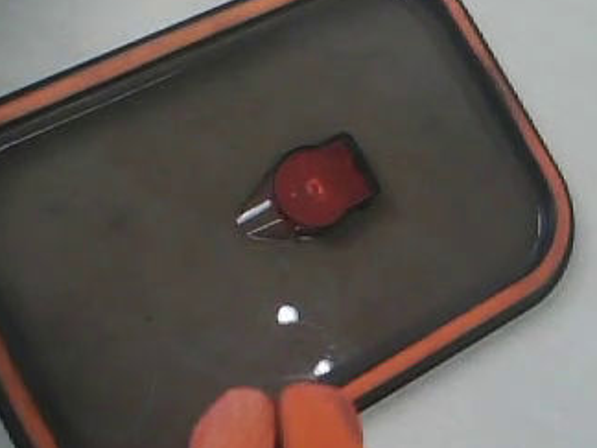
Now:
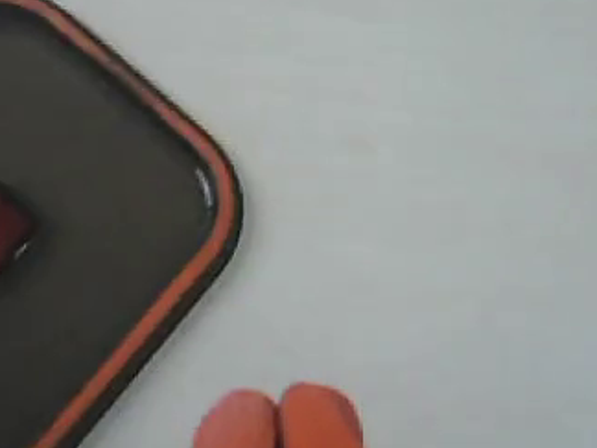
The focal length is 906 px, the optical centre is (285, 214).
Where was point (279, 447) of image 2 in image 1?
on the gripper
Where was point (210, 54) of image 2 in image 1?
[580, 92]
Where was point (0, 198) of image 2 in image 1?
[355, 161]
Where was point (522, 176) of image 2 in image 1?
out of view
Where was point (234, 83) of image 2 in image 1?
[594, 128]
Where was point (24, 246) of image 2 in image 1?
[358, 213]
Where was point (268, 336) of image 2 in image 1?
[551, 387]
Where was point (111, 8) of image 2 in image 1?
[502, 16]
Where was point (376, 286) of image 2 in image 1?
out of view
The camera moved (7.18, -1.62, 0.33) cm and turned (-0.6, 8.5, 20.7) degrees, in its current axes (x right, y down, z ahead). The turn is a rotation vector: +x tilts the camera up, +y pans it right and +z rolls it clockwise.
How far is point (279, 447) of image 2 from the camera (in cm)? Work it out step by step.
Same point in image 1: it moves with the camera, so can't triangulate
Depth by eye ≈ 9.8 cm
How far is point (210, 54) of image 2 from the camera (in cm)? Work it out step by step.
Same point in image 1: (580, 92)
Lens distortion: small
Without the rotation = (580, 92) rotated by (0.6, -8.5, -20.7) degrees = (379, 17)
Parallax in x = 379 − 210 = 169 px
Pixels from centre = 379 − 285 = 94 px
Depth = (focal length × move right − pixels from centre × move ahead) / parallax = (906 × 7.18 − 94 × 0.33) / 169 = (6505.08 − 31.02) / 169 = 6474.06 / 169 = 38.3 cm
